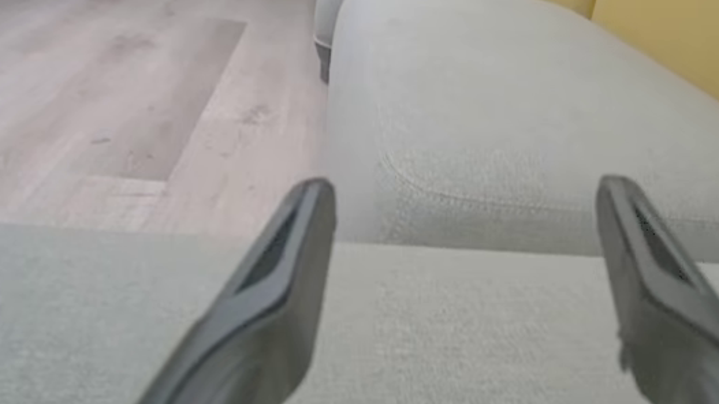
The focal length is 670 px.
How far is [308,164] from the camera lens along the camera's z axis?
1.353 meters

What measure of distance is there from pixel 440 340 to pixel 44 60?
5.259ft

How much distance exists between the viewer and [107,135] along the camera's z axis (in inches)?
53.11

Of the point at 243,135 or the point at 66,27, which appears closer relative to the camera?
the point at 243,135

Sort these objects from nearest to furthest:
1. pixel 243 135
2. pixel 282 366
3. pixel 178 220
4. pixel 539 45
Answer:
1. pixel 282 366
2. pixel 539 45
3. pixel 178 220
4. pixel 243 135

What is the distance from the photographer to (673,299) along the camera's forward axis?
75 mm

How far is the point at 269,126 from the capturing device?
1496 mm

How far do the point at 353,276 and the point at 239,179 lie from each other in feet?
3.018

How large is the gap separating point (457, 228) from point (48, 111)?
3.658 feet

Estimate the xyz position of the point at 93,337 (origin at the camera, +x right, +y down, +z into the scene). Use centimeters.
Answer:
(-10.7, 5.5, 29.7)

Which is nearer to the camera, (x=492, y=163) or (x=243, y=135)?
(x=492, y=163)

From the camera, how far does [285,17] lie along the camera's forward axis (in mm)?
2432

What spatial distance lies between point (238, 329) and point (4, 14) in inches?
85.28

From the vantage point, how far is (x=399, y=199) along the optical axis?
0.574 metres

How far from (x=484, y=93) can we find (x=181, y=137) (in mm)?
818

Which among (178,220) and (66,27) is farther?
(66,27)

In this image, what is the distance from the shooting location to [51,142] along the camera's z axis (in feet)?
4.215

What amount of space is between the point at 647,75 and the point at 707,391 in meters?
0.961

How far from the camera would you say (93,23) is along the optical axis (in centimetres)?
198.2

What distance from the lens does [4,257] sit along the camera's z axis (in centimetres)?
35.5

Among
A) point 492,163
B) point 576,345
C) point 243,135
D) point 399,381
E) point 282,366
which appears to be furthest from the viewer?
point 243,135

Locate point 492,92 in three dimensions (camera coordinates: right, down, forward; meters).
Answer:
(0.148, -0.123, 0.724)

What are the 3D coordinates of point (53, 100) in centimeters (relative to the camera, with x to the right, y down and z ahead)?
(-62.2, -21.3, 145.7)
